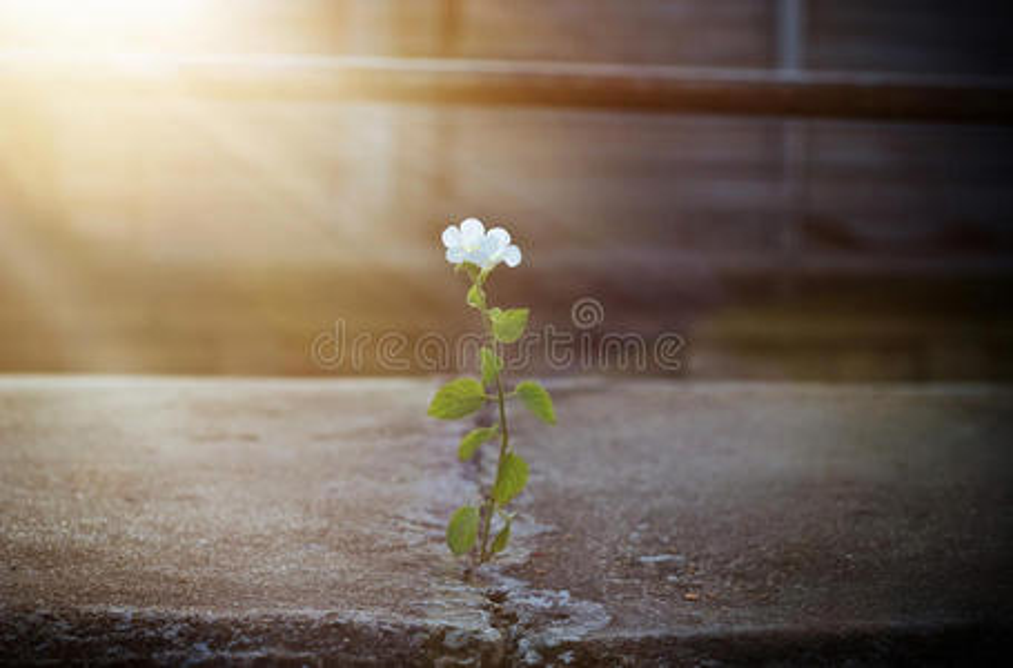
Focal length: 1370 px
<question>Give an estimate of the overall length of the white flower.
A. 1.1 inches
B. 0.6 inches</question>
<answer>A</answer>
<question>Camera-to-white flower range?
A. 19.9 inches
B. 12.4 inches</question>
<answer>A</answer>
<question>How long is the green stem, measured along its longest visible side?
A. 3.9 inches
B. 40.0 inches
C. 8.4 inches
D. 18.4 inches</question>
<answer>A</answer>
